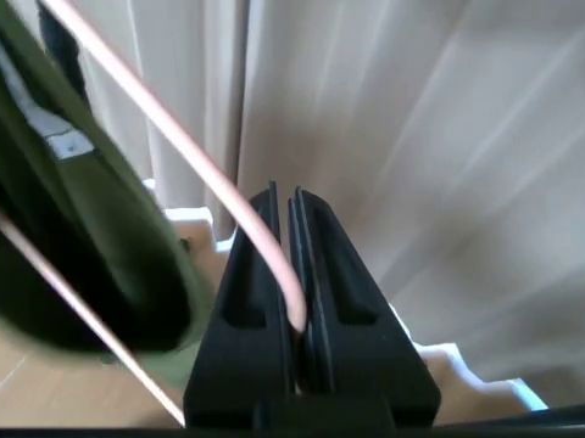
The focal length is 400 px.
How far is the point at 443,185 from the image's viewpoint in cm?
67.3

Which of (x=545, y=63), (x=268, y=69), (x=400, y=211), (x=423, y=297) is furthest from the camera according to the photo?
(x=423, y=297)

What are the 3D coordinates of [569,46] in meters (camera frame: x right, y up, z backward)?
(0.291, 0.182, -0.445)

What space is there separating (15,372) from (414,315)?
0.987m

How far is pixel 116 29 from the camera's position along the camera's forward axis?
680 millimetres

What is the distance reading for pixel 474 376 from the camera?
3.565 feet

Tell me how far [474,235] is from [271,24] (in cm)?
48.7

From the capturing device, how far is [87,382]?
2.961ft

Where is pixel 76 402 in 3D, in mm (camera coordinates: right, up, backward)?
(-500, -426, -879)

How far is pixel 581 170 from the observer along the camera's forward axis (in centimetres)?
54.5

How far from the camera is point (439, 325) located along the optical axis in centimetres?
104.1

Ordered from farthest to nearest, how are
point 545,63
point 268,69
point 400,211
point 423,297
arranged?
point 423,297 → point 400,211 → point 268,69 → point 545,63

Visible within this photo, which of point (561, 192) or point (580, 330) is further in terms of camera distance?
point (580, 330)

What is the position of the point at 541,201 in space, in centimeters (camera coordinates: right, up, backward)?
(35.9, 2.6, -60.7)

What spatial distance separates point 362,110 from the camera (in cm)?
60.4

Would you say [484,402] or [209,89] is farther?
[484,402]

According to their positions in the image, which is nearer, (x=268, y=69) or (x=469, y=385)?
(x=268, y=69)

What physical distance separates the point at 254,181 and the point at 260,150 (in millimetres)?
111

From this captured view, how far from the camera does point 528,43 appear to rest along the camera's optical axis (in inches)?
17.89

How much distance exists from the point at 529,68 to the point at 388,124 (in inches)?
7.08

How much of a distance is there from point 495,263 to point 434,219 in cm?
14.2

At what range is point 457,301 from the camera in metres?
0.932

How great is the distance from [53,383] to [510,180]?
1.020 meters
